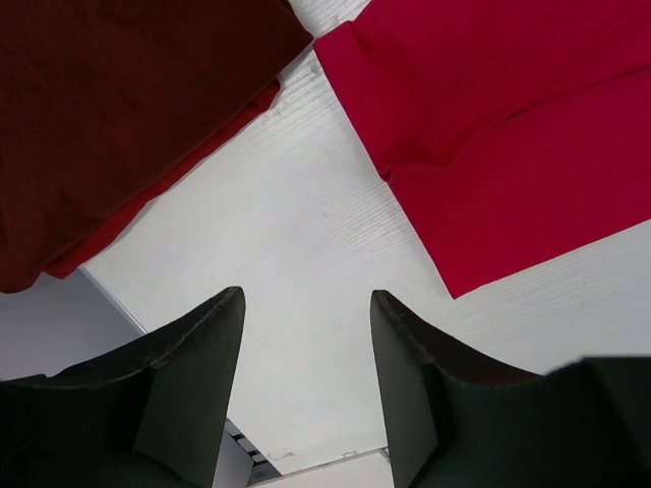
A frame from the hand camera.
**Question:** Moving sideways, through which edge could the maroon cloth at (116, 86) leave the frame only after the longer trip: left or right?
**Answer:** Right.

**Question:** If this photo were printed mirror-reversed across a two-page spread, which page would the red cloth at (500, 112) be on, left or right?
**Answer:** Left.

